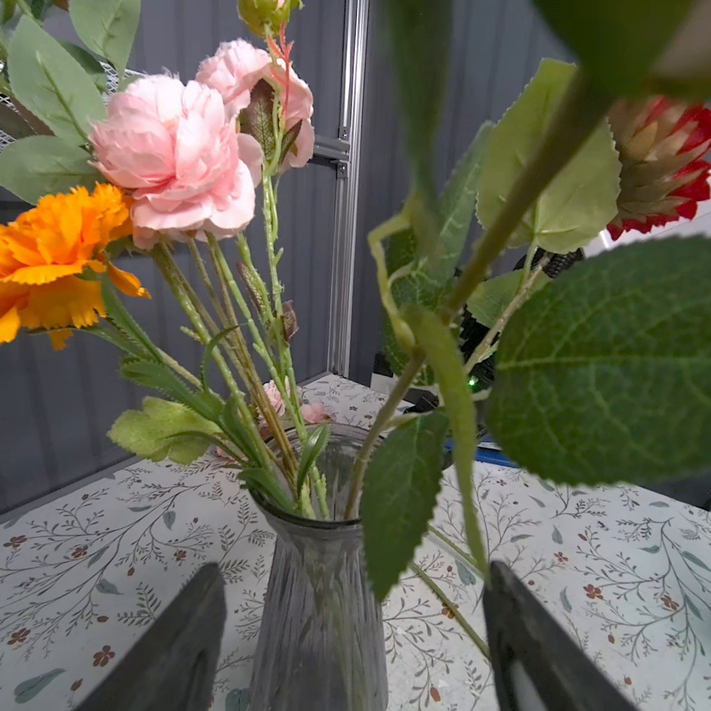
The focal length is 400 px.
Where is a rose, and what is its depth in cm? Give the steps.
Position in the image: (171, 149)
Opposite edges: (123, 188), (236, 131)
Apparent span = √((236 - 123)² + (188 - 131)²) = 127 px
True span ≈ 5.4 cm
Depth = focal length × true span / apparent span = 400 × 5.4 / 127 = 17.0 cm
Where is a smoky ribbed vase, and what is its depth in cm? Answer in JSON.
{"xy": [322, 660], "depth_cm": 23.8}
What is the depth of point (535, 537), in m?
0.49
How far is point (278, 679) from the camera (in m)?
0.25
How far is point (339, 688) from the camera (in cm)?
24.2
